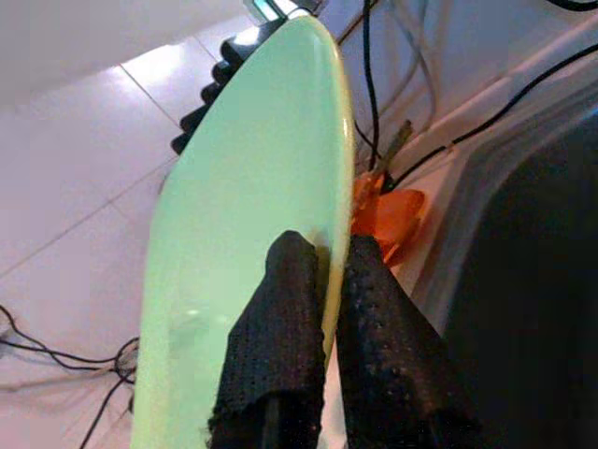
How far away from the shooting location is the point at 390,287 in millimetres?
72

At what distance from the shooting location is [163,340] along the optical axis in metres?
0.219

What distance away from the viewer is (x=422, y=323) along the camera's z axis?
67mm

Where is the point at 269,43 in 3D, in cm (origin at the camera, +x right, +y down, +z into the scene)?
(-1.2, -7.4, 15.7)

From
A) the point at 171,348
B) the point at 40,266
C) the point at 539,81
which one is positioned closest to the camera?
the point at 171,348

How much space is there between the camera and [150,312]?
24.7cm

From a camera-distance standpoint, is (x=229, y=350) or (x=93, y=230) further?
(x=93, y=230)

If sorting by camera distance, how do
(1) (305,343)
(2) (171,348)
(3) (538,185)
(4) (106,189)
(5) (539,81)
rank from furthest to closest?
(4) (106,189) → (5) (539,81) → (3) (538,185) → (2) (171,348) → (1) (305,343)

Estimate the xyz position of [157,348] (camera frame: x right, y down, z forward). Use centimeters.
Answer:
(-8.5, 7.8, 22.1)

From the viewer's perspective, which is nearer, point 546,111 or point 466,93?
point 546,111

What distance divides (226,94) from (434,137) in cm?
37.2

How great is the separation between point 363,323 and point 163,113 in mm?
1018

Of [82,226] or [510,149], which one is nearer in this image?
[510,149]

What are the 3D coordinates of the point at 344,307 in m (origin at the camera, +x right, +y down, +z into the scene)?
(0.009, 0.018, 0.074)

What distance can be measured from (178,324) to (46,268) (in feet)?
2.183

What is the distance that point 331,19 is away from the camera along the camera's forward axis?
0.458m

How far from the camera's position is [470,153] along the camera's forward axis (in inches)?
16.64

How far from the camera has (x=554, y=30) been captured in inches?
14.58

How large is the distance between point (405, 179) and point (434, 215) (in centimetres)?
15.3

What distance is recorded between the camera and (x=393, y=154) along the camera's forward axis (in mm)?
344

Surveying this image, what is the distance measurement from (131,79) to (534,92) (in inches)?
35.96

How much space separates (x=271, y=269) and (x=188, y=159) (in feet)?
0.599

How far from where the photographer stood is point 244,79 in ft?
0.584
